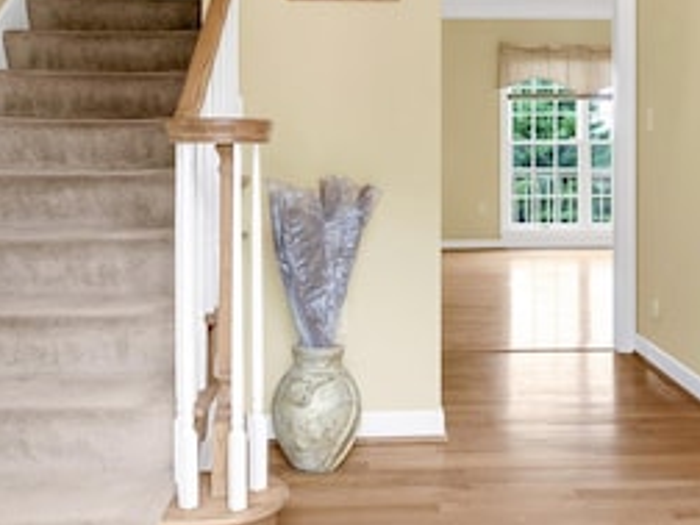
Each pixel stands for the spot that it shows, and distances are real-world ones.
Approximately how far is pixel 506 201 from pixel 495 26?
74.9 inches

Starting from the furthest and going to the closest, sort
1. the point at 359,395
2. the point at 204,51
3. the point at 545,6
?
the point at 545,6 > the point at 359,395 > the point at 204,51

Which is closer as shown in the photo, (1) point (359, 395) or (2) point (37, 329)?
(2) point (37, 329)

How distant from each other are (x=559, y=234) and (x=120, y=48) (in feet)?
22.9

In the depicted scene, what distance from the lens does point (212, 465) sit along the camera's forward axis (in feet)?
8.45

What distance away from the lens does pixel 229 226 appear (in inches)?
95.3

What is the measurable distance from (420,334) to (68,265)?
4.07ft

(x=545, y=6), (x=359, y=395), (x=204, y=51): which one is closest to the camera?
(x=204, y=51)

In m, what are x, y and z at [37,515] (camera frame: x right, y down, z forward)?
(-0.73, 0.58, 2.35)

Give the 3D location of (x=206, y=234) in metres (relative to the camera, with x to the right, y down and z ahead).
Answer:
(-0.42, -0.09, 2.88)

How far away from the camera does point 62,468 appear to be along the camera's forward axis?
2592mm

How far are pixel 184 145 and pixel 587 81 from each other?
8214 millimetres

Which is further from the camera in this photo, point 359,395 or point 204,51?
point 359,395

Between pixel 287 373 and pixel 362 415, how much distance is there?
0.36m

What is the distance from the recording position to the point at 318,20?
131 inches

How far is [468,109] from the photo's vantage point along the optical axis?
32.4 ft

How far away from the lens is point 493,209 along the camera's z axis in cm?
999

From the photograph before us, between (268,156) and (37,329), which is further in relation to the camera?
(268,156)

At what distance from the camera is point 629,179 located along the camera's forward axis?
4.74 meters

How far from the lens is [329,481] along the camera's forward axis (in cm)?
303

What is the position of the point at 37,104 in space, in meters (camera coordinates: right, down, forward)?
(-1.20, -0.63, 3.71)

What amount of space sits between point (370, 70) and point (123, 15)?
1.37 meters

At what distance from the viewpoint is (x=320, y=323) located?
3.16 metres
